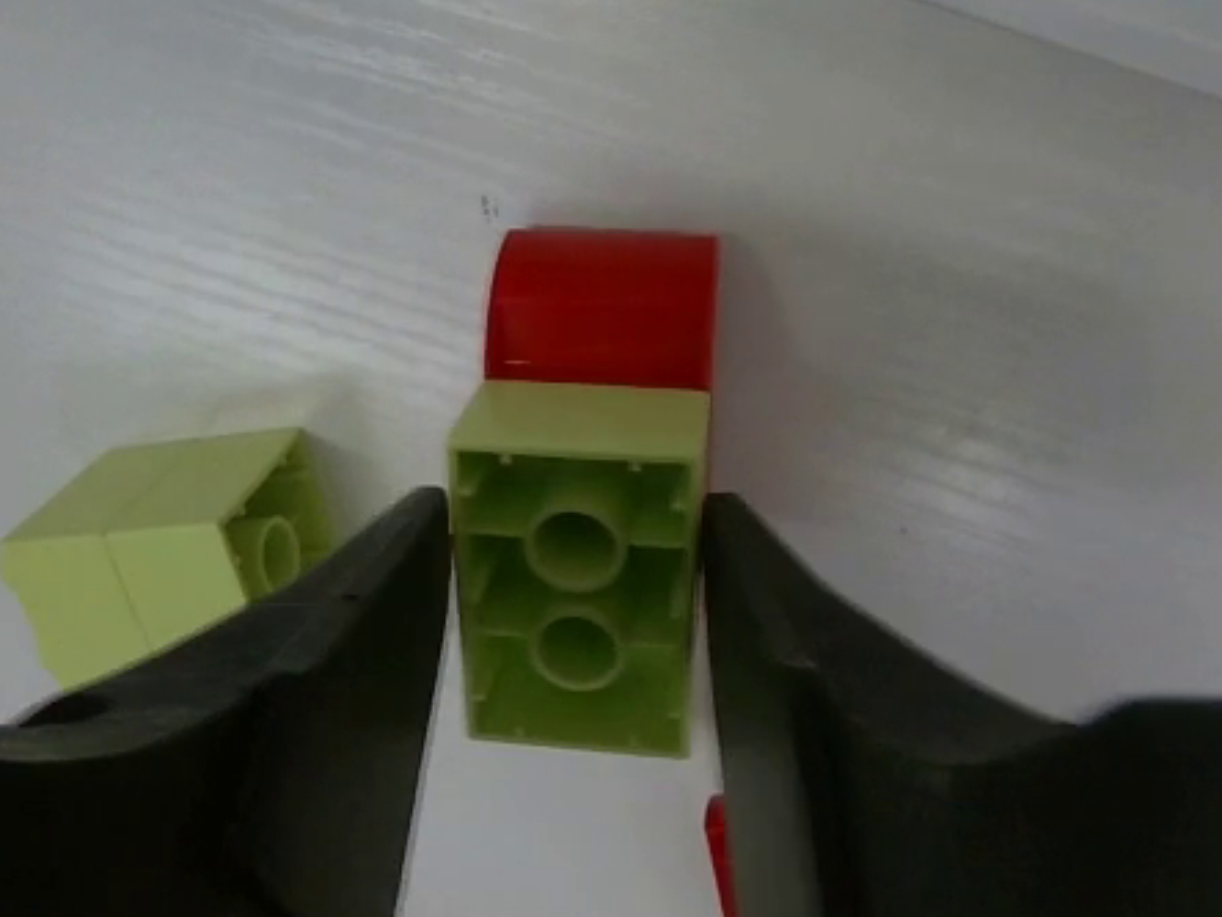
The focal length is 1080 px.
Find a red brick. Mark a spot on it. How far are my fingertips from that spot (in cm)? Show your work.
Where the fingertips would meet: pixel (573, 514), depth ≈ 14.9 cm
Red brick: pixel (598, 307), depth ≈ 14.5 cm
Ahead = object depth − fingertip depth = 14.5 − 14.9 = -0.4 cm
Right of the fingertips ≈ 0.3 cm
Down from the fingertips ≈ -2.8 cm
Distance = √(ahead² + right² + down²) = √((-0.4)² + 0.3² + (-2.8)²) = 2.8 cm
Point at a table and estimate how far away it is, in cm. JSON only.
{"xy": [125, 136], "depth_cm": 16.5}
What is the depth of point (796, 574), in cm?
10.9
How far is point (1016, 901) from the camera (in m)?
0.038
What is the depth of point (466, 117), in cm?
15.7
